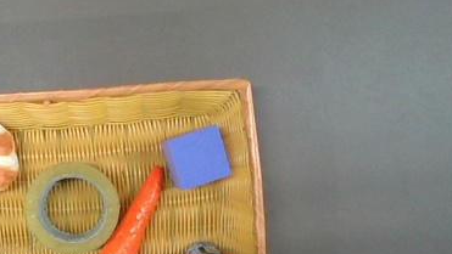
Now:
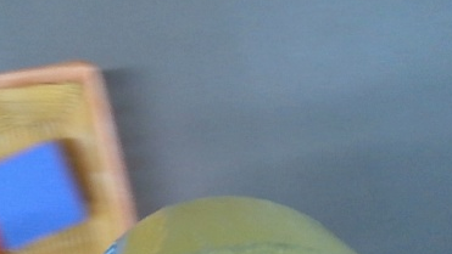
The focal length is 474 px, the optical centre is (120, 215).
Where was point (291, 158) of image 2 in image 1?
[353, 155]
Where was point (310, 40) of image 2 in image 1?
[370, 81]
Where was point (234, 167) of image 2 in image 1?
[315, 157]
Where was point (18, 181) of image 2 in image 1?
[195, 147]
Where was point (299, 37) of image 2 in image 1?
[363, 78]
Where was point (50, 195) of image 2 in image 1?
[214, 157]
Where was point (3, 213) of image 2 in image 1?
[183, 165]
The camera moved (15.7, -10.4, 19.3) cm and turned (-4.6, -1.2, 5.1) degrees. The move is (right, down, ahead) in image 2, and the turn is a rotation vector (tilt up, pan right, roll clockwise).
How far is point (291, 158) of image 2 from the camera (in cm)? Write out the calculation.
In image 1: (353, 155)
Lens distortion: small
Without the rotation = (353, 155) rotated by (4.6, 1.2, -5.1) degrees = (361, 93)
Shift in x = 361 − 291 = 70 px
Pixels from centre = 361 − 120 = 241 px
Depth = (focal length × move right − pixels from centre × move ahead) / shift = (474 × 15.7 − 241 × 19.3) / 70 = (7441.8 − 4651.3) / 70 = 2790.5 / 70 = 39.9 cm
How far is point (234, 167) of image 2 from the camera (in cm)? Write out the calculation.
In image 1: (315, 157)
Lens distortion: small
Without the rotation = (315, 157) rotated by (4.6, 1.2, -5.1) degrees = (322, 99)
Shift in x = 322 − 234 = 88 px
Pixels from centre = 322 − 120 = 202 px
Depth = (focal length × move right − pixels from centre × move ahead) / shift = (474 × 15.7 − 202 × 19.3) / 88 = (7441.8 − 3898.6) / 88 = 3543.2 / 88 = 40.3 cm
